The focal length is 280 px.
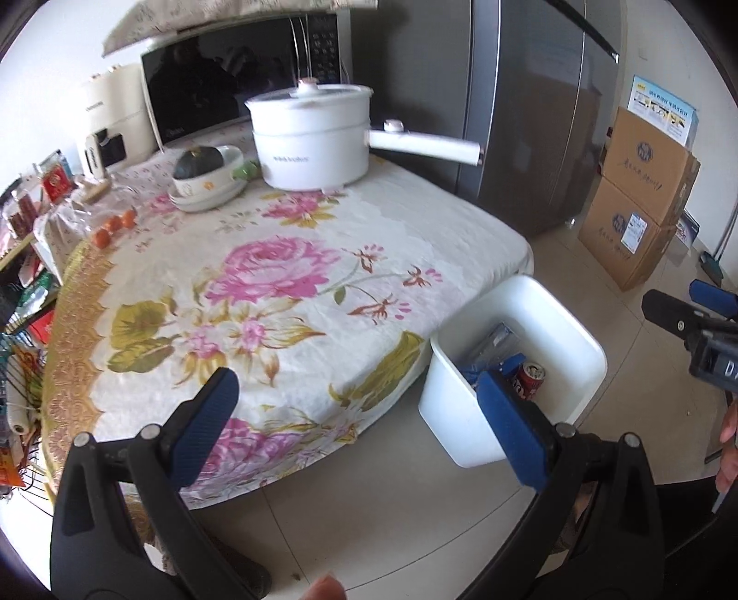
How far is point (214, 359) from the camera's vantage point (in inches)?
10.24

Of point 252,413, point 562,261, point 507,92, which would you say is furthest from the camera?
point 562,261

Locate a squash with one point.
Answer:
(198, 162)

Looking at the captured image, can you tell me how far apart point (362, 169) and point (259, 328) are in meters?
0.357

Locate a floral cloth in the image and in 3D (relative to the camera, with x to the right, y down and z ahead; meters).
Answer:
[277,277], at (-0.097, -0.016, 0.338)

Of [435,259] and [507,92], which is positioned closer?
[435,259]

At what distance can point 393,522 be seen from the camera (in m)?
0.368

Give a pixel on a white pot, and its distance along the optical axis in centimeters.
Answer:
[314, 143], 40.6 centimeters

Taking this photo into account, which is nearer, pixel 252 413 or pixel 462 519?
pixel 252 413

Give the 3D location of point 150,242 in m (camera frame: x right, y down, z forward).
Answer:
(-0.378, -0.089, 0.416)

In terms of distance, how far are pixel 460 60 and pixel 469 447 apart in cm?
70.3

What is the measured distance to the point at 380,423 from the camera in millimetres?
497

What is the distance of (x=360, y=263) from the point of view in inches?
13.76

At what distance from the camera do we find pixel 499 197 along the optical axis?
1.932ft

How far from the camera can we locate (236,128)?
54.6cm

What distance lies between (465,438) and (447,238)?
0.956ft

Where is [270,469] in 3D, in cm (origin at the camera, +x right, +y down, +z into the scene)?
(-10.4, 21.8, 28.5)

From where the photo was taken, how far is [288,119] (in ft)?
1.221

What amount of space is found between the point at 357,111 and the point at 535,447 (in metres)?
0.486

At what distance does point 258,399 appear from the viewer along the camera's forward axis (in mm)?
230
